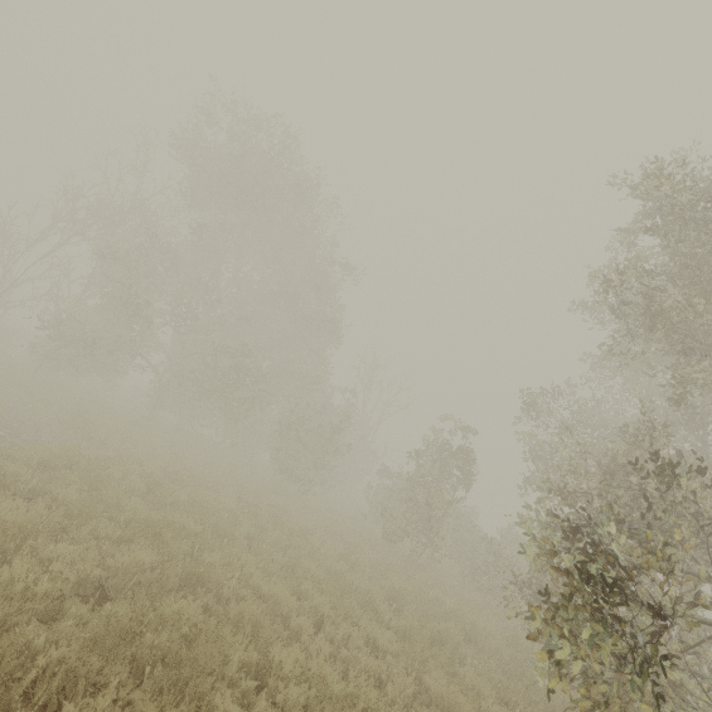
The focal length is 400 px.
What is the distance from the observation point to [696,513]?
22.3ft

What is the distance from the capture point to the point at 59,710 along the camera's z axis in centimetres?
384

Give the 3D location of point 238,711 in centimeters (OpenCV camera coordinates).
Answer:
(-117, 358, 409)

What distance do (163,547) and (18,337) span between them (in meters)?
26.7

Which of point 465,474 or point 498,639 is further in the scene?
point 465,474

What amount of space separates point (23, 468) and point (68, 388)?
15556mm

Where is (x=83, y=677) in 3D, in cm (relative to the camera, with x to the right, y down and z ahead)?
(-262, 311, 400)

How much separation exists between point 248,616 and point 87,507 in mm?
3586

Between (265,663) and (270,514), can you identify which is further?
(270,514)

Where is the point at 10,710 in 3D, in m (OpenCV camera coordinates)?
(-2.86, 2.95, 3.46)

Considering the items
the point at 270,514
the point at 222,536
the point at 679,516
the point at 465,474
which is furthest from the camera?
the point at 465,474

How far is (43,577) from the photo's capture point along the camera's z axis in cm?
524

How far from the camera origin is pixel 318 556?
11.4 meters

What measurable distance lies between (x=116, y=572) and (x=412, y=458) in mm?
13918

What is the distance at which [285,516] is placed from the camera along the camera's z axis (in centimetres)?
1354

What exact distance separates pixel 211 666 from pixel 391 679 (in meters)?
3.09

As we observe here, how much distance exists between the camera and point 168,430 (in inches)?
911

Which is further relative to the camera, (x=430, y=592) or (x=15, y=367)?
(x=15, y=367)

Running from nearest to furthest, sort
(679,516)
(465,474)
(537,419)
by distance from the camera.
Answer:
(679,516) → (537,419) → (465,474)

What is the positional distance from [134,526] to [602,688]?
7.54 metres

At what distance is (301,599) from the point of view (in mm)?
8197

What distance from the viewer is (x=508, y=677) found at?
8.52 meters

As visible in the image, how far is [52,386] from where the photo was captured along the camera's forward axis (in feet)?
64.8
